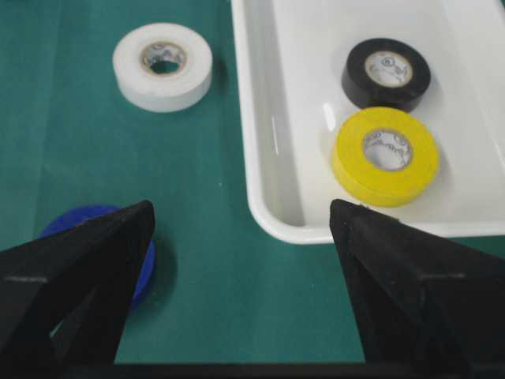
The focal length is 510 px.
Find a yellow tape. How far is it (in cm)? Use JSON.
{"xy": [388, 129], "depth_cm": 37.6}
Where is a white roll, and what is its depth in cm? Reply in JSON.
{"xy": [151, 46], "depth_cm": 40.4}
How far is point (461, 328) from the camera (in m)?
0.08
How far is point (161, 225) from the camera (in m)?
0.35
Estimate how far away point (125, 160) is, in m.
0.37
